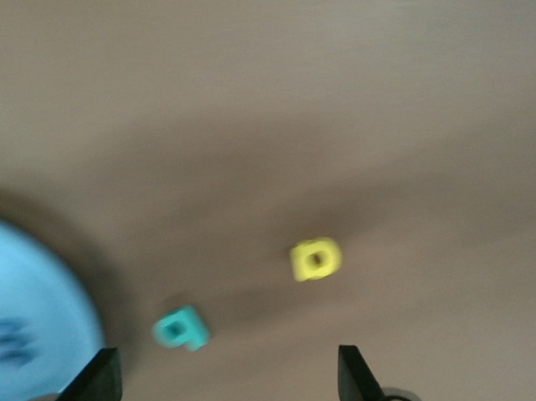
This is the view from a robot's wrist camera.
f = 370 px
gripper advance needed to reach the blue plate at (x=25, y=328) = 8.7 cm
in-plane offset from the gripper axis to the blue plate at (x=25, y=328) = left 14.9 cm and down 2.5 cm
